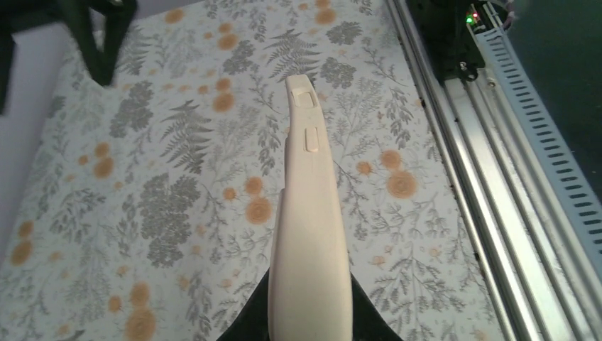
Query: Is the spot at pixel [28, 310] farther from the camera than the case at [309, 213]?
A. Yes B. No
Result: A
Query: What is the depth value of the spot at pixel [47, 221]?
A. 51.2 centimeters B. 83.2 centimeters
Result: A
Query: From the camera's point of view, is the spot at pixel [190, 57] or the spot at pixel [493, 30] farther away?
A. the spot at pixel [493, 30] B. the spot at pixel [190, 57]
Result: B
